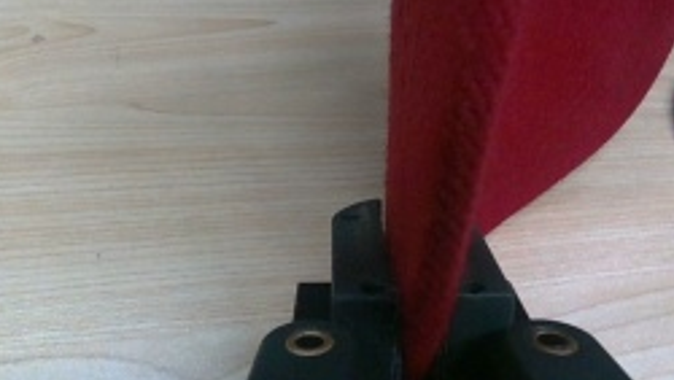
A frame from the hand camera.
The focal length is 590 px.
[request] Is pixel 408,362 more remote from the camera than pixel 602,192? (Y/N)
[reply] N
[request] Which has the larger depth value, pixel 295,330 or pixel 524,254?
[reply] pixel 524,254
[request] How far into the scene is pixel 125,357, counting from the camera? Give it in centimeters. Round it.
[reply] 14 centimeters
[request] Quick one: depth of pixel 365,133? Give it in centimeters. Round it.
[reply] 21 centimeters
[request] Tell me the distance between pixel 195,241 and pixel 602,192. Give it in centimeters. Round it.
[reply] 13 centimeters
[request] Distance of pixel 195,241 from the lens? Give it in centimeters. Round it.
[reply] 17 centimeters
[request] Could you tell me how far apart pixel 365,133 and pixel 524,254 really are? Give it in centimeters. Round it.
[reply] 7 centimeters
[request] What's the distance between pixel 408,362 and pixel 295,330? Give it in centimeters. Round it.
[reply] 2 centimeters
